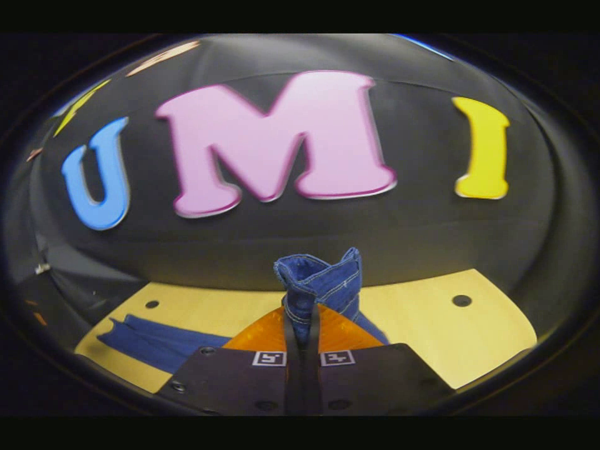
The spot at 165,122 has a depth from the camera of 11in.
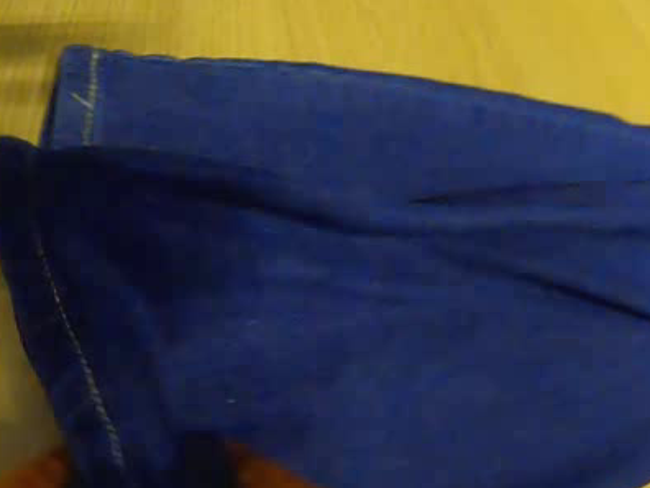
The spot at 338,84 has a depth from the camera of 7in.
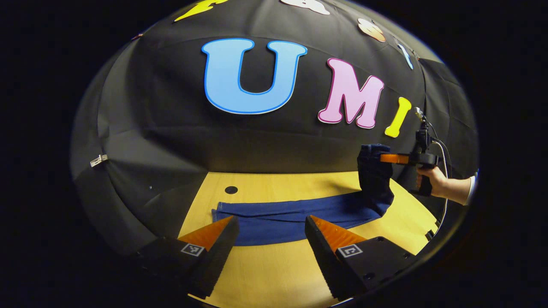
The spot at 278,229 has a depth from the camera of 15in.
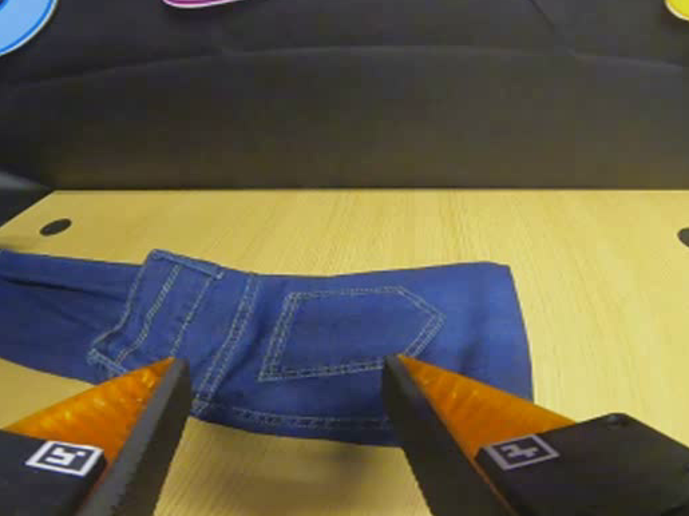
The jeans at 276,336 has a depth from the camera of 13in.
